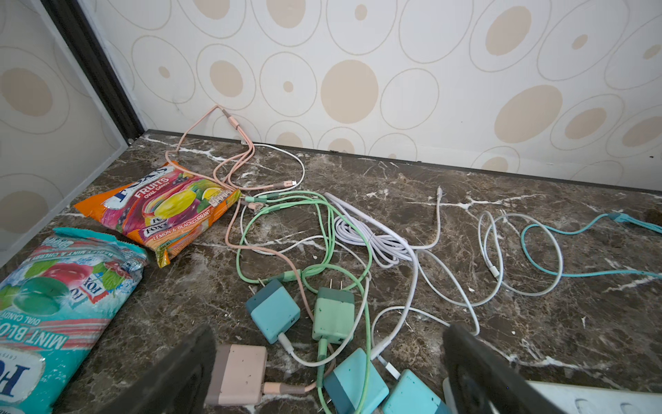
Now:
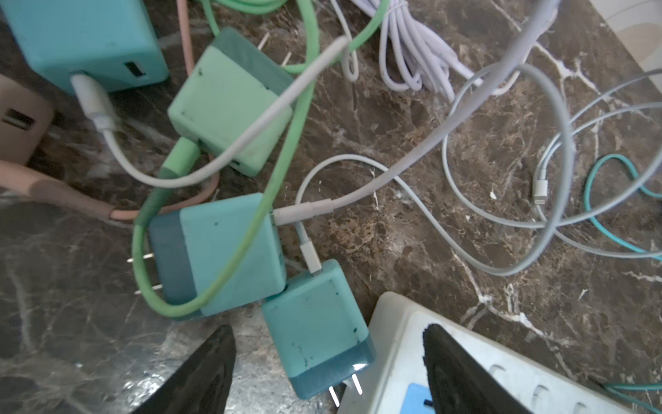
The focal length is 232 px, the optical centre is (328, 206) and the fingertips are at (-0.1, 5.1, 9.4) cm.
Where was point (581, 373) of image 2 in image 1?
[641, 387]
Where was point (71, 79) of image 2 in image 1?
[278, 336]
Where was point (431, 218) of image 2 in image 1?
[443, 322]
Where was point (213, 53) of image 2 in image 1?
[322, 300]
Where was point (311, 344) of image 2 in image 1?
out of view
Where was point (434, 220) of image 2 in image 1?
[445, 323]
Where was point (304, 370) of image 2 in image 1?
out of view
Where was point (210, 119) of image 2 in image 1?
[331, 326]
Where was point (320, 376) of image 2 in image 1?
out of view
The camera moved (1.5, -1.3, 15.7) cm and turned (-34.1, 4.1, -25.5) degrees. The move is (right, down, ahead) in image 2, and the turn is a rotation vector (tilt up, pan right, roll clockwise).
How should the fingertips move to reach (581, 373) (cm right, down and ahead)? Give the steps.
Match in image 1: (641, 387)
Lens distortion: small, but non-square pixels can throw off triangulation
Depth ≈ 20.4 cm
Right of the camera ≈ 22.4 cm
Down from the camera ≈ 13.7 cm
From the fingertips = (right, down, depth) - fingertips = (22.4, 13.7, 20.4) - (-0.1, 5.1, 9.4) = (22.5, 8.6, 11.0) cm
Between the fingers? no
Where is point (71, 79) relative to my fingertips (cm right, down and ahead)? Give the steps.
Match in image 1: (278, 336)
Lens distortion: small
With the camera's turn undone = (278, 336) rotated by (34.1, -4.1, 25.5) degrees = (248, 157)
Disparity in x = 248 - 71 = 177 px
Pixels from centre = 248 - 328 = -80 px
Depth = (focal length * move right - pixels from centre * move ahead) / disparity = (232 * 1.5 - (-80) * 15.7) / 177 = (348 - (-1256)) / 177 = 1604 / 177 = 9.1 cm
Right of the camera ≈ -10.1 cm
Down from the camera ≈ -4.7 cm
From the fingertips = (right, down, depth) - fingertips = (-10.1, -4.7, 9.1) - (-0.1, 5.1, 9.4) = (-10.0, -9.8, -0.3) cm
Between the fingers? no
